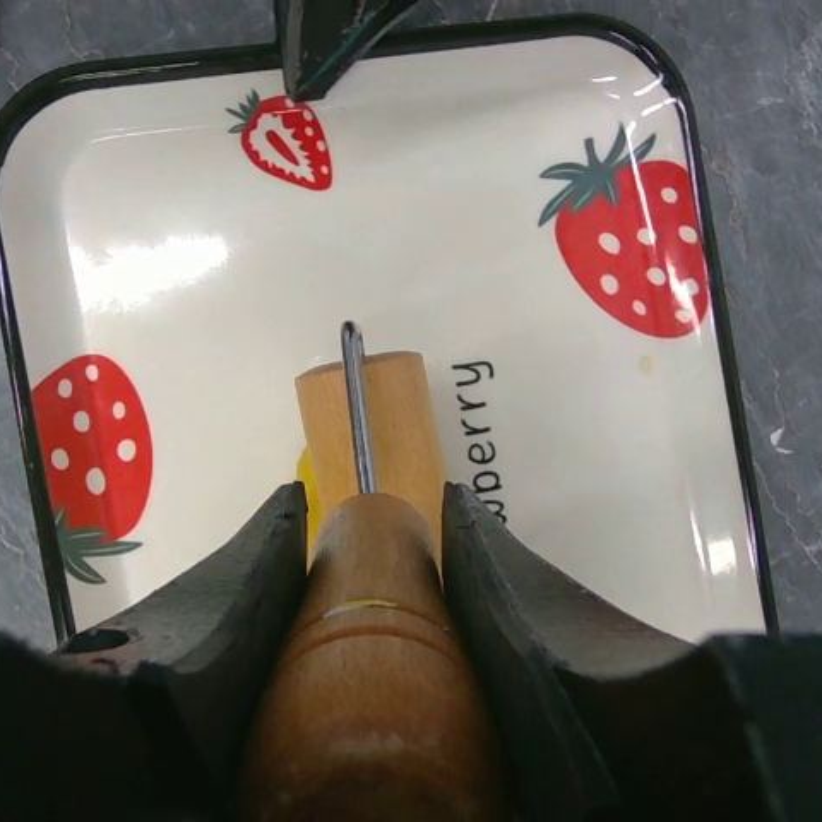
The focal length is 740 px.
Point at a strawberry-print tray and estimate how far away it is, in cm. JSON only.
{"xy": [459, 206], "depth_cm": 28.8}
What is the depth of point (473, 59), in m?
0.283
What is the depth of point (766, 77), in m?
0.311
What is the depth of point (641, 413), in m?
0.299
